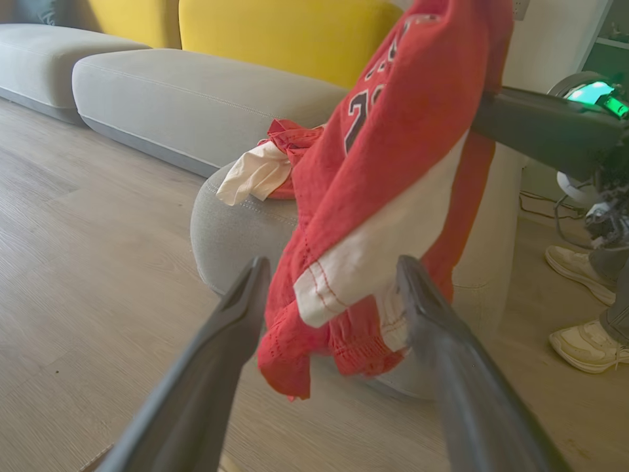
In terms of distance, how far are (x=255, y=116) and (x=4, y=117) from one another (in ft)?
4.88

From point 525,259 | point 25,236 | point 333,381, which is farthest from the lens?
point 525,259

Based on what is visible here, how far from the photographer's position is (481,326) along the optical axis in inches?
17.60

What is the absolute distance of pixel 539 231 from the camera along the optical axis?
1208mm

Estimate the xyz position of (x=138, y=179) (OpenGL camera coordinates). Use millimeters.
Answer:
(-660, 214, -1244)

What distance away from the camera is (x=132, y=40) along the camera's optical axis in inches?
65.91

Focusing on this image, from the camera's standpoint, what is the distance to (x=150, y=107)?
1.19m

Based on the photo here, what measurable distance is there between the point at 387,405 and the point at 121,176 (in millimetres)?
1205

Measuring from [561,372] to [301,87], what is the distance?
1171mm

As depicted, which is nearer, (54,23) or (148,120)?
(148,120)

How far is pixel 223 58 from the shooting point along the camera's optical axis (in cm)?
145.4

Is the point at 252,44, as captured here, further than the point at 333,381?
Yes

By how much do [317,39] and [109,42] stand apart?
102.2 centimetres

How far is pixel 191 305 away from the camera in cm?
79.9

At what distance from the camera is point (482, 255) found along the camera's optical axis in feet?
1.52

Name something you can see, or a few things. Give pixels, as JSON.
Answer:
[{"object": "hem", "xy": [345, 276]}]

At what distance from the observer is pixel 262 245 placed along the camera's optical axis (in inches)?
21.63

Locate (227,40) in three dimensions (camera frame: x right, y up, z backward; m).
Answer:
(-0.421, 0.943, -1.538)
